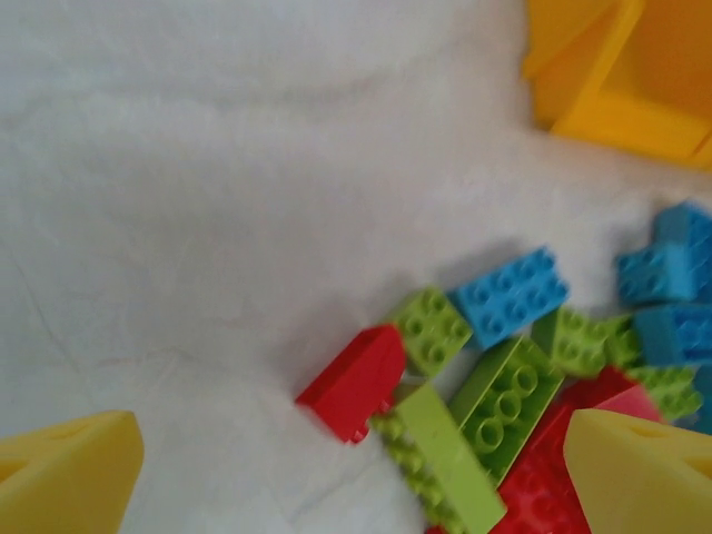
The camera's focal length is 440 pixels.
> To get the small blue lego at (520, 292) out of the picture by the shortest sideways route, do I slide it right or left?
right
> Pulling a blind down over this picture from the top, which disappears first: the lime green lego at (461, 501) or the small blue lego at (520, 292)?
the small blue lego
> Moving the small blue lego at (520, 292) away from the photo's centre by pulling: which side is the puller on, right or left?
right
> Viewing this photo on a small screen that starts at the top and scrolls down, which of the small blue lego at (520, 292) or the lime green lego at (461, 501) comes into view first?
the small blue lego
